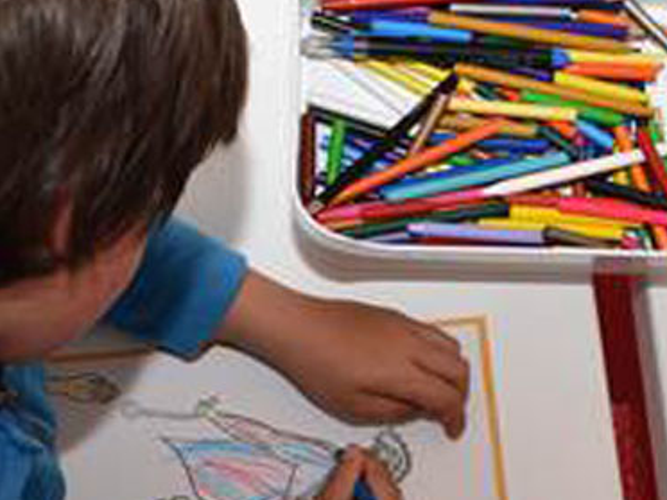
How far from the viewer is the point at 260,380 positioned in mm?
739

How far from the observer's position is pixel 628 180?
766 mm

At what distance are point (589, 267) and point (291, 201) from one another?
0.15 m

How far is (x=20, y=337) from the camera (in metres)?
0.57

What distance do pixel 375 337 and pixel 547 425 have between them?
3.9 inches

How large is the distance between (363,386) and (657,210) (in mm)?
183

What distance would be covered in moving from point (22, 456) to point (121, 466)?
135 mm

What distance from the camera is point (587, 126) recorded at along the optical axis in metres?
0.77

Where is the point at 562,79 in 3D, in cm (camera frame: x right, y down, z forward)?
(12, -9, 78)

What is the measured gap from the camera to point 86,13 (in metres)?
0.47

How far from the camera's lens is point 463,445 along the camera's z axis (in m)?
0.73

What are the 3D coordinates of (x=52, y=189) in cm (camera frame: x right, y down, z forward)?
(-9, -2, 49)

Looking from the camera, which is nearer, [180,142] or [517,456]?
[180,142]

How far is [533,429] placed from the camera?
2.40ft

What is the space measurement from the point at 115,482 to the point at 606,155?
0.30 metres

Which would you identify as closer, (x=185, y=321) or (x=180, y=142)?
(x=180, y=142)

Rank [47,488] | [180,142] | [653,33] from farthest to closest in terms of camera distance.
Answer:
[653,33], [47,488], [180,142]

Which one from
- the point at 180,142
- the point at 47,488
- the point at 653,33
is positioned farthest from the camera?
the point at 653,33

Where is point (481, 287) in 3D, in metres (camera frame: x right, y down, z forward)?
(0.08, 0.02, 0.75)

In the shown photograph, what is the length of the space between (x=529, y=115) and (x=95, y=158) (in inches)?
13.3

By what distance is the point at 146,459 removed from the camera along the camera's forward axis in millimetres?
720

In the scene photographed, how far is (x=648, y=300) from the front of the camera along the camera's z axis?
2.45 ft
